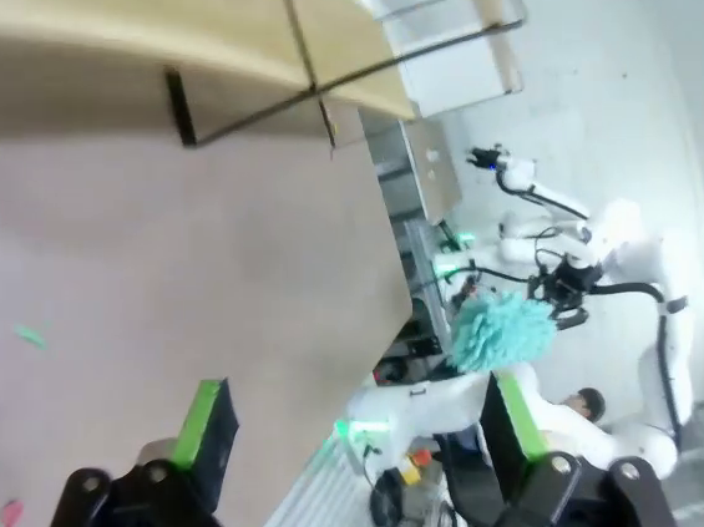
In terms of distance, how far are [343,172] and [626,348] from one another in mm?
4255

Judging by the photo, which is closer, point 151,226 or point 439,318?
point 151,226

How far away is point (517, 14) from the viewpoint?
31.6 cm

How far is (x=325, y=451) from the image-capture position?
2.687ft

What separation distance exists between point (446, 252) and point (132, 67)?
6.770 ft

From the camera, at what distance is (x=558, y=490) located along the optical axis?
3.28 inches

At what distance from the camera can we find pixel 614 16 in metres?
2.943

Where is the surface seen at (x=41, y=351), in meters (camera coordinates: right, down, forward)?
(-0.214, 0.060, 0.256)

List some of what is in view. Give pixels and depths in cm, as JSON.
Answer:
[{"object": "shelves", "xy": [151, 36], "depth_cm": 20.8}, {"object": "teal duster", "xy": [502, 330], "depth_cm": 49.6}]

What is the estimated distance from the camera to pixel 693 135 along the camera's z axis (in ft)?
9.917

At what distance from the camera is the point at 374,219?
93.4cm

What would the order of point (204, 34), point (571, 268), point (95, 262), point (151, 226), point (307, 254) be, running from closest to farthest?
point (204, 34) < point (95, 262) < point (151, 226) < point (307, 254) < point (571, 268)

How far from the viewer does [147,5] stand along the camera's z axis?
0.685 ft

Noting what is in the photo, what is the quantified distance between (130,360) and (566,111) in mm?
3843

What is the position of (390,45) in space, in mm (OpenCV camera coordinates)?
(65, -377, 719)

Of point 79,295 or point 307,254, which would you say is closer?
point 79,295

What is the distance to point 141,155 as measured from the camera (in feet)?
1.272

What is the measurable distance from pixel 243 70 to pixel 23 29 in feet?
0.572
